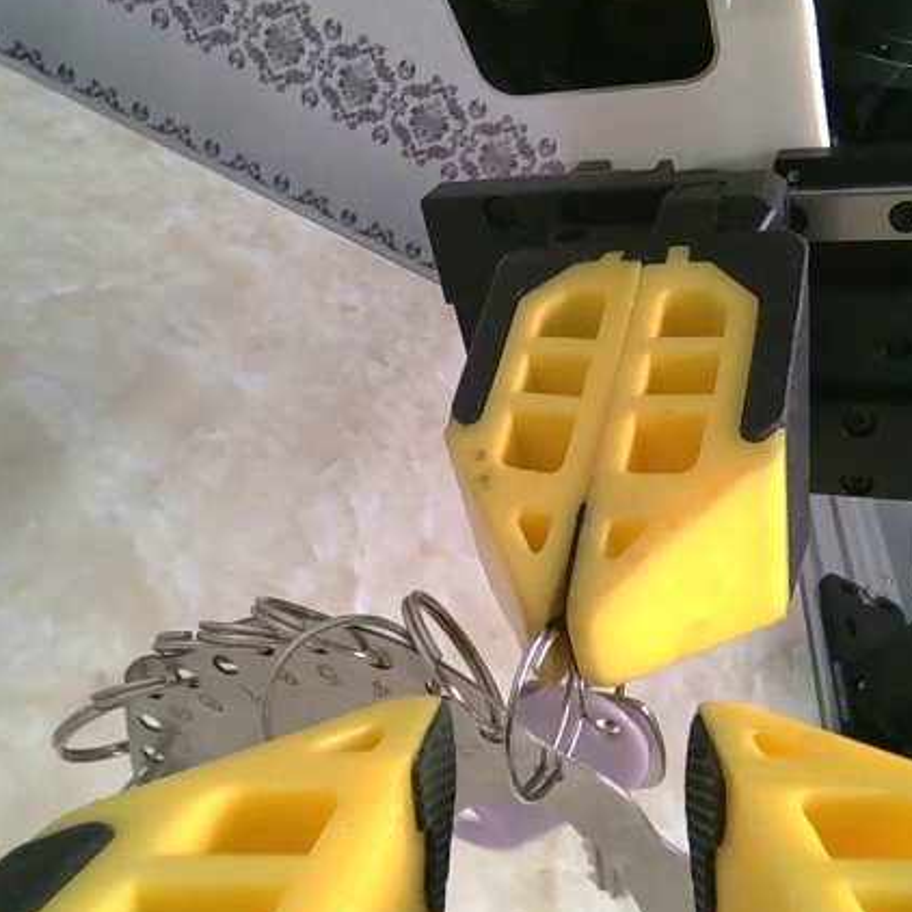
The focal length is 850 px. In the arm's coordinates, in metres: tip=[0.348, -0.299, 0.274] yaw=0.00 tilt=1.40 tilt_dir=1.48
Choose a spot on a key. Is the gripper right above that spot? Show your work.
Key: at (619, 744)
Where the gripper would land: below the picture
Offset right in the picture ≈ 0.022 m
Offset up in the picture ≈ 0.021 m
Picture right, in the arm's axes = (cos(yaw), sin(yaw)) = (cos(0.00), sin(0.00)) = (1.000, 0.000)
Picture up, in the arm's axes = (-sin(yaw), cos(yaw)) = (0.000, 1.000)
Move = offset right × picture right + offset up × picture up = 0.022 × (1.000, 0.000) + 0.021 × (0.000, 1.000) = (0.022, 0.021) m
Target = tip + move = (0.348, -0.299) + (0.022, 0.021) = (0.370, -0.278) m
Length of the move = √(0.022² + 0.021²) = 0.030 m
Lined up (within 0.02 m)? 0.030 ≥ 0.02, so no
